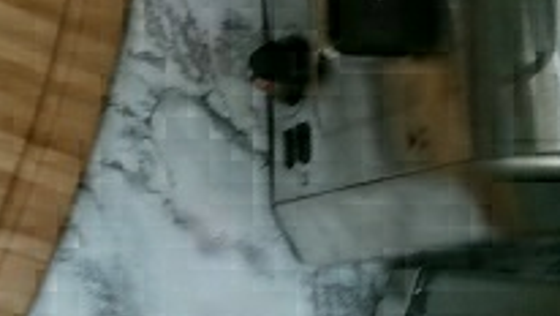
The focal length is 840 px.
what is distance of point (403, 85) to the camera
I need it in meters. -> 0.268 meters.
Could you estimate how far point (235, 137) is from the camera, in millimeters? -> 393 millimeters.
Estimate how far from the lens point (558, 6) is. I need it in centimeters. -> 23.7 centimeters.
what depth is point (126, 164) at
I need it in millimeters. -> 373 millimeters.
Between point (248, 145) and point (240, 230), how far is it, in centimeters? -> 4.0 centimeters.
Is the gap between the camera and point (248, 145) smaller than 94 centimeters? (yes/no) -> Yes.
